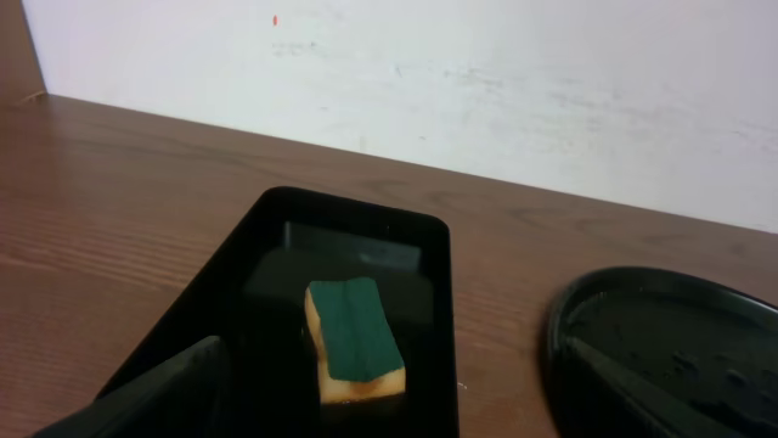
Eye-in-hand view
1. The camera defines the axes x forward, y left, z up. What's the position of the sponge relative to it in inches?
(10.0, 0.8, -3.6)
